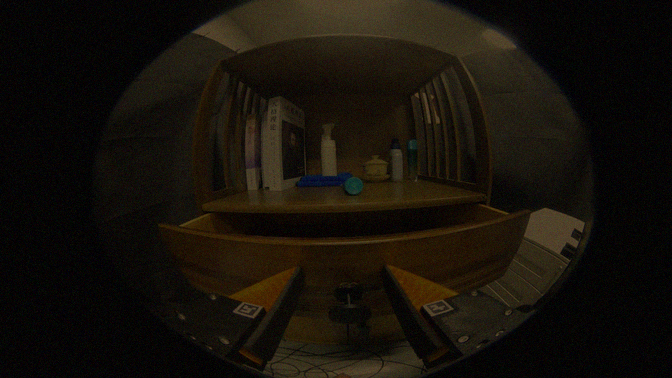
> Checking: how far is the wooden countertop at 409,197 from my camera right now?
Looks like 26.2 centimetres.
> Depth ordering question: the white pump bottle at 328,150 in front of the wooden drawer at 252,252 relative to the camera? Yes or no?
no
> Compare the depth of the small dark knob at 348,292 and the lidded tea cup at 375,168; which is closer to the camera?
Closer: the small dark knob
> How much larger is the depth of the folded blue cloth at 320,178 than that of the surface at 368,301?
Close to 29.2 centimetres.
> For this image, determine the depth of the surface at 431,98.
38.7 centimetres or so.
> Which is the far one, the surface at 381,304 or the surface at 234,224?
Farther: the surface at 234,224
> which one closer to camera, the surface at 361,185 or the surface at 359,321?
The surface at 359,321 is closest.
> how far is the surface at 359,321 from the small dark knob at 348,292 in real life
It's about 3.6 centimetres.
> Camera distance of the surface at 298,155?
Its depth is about 47.1 centimetres.
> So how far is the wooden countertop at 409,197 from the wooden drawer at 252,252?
approx 23.8 centimetres
